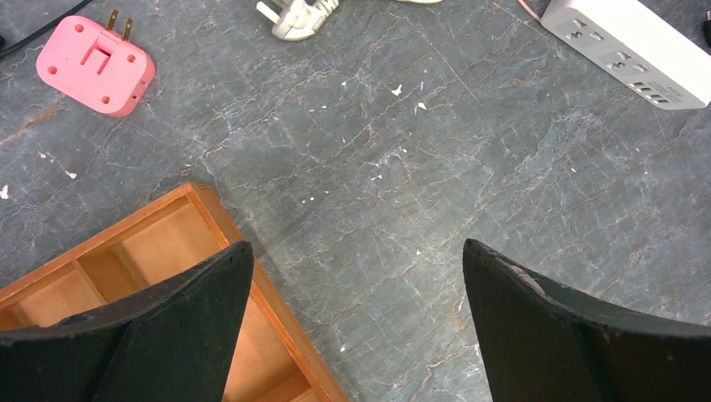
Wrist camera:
Need the left-right offset of the long white plastic power strip wrt the fingertips. No need to be exact.
=> Right 20 centimeters.
how far ahead along the gripper direction is the long white plastic power strip
No need to be exact.
=> 20 centimeters.
